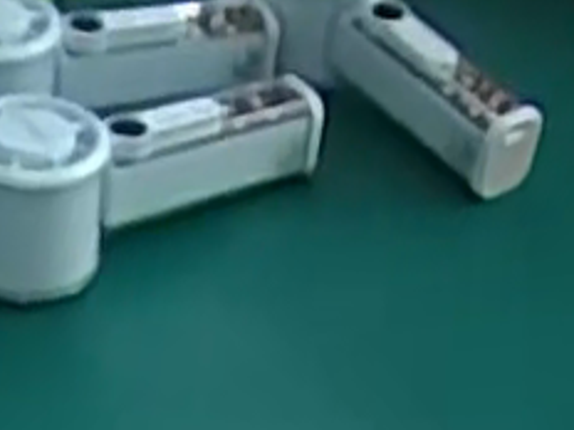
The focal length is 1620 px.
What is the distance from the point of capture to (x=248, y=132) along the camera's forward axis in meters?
0.632

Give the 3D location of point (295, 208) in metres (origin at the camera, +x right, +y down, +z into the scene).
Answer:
(0.003, -0.002, 0.649)

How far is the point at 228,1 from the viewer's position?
2.232 feet

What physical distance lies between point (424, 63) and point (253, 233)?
3.85 inches

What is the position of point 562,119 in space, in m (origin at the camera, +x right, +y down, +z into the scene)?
(0.112, -0.039, 0.654)

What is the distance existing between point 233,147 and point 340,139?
0.051m

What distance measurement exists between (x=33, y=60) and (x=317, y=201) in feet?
0.407

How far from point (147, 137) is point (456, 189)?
13.5cm

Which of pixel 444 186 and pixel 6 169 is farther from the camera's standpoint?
pixel 444 186

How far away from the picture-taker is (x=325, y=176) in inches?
25.83

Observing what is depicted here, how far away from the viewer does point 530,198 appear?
26.19 inches

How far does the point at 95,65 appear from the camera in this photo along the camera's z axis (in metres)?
0.648

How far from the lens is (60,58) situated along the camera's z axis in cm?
64.4

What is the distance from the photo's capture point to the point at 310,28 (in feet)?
2.258

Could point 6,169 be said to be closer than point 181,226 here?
Yes

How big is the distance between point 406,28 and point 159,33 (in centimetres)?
10.0

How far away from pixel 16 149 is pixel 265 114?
0.114 m

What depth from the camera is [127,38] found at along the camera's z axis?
64.9cm

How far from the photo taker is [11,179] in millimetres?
557

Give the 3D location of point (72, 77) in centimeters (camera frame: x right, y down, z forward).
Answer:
(-8.4, -5.4, 64.4)
